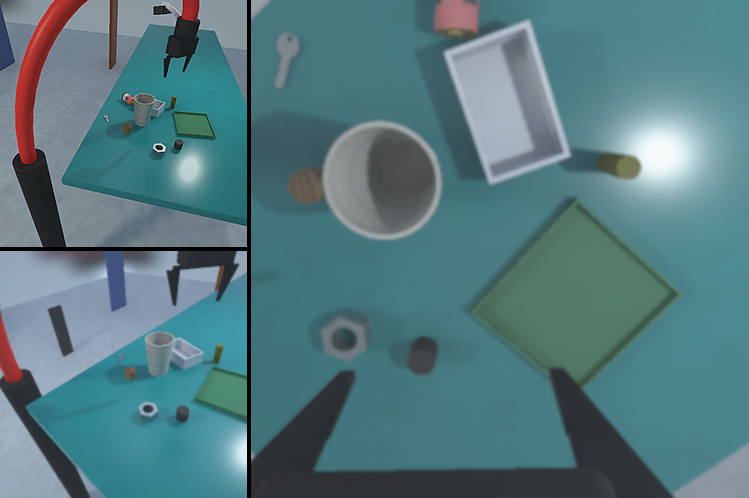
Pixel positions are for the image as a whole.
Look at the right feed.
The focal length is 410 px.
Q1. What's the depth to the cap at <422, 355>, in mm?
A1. I'd say 376 mm.

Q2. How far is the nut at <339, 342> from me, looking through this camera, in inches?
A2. Somewhere near 15.2 in.

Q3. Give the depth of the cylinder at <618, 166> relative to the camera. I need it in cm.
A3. Somewhere near 30.6 cm.

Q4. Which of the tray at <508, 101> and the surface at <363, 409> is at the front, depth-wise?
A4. Going with the tray at <508, 101>.

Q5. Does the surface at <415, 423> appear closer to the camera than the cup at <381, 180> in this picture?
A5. No

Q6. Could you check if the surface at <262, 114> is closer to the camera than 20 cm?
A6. No

